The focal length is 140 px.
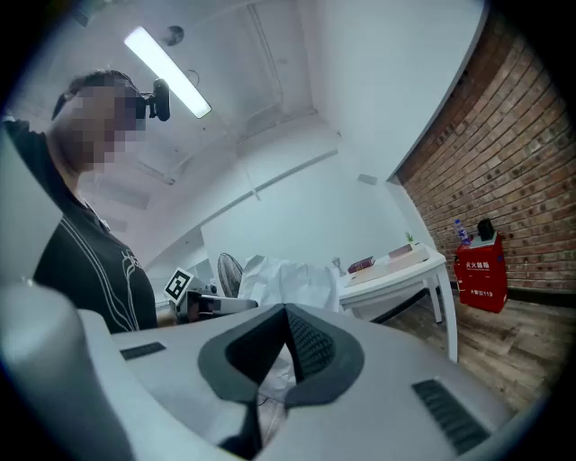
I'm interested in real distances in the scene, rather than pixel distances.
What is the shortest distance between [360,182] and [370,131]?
0.582m

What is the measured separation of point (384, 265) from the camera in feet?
2.592

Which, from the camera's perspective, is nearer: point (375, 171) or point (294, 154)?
point (375, 171)

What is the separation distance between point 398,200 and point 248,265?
160.6 cm

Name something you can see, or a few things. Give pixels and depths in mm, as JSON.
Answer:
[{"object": "crumpled sheet", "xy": [291, 281], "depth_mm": 255}]

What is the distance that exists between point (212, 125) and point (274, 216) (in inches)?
68.54

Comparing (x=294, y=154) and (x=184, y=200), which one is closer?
(x=294, y=154)

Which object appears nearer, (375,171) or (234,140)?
(375,171)

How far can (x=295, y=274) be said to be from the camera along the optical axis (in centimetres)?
26.3

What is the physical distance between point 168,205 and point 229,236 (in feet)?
5.161

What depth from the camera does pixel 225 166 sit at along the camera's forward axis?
1.856m

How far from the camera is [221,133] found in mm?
1766

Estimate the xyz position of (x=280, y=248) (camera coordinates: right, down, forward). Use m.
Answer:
(-0.092, 0.183, 1.519)

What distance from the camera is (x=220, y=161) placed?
6.213 feet

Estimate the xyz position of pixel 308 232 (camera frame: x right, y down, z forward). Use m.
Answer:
(0.217, 0.010, 1.485)

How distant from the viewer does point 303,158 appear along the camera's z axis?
5.290 ft

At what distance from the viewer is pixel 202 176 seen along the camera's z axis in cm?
192.2

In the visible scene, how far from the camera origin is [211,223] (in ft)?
5.835
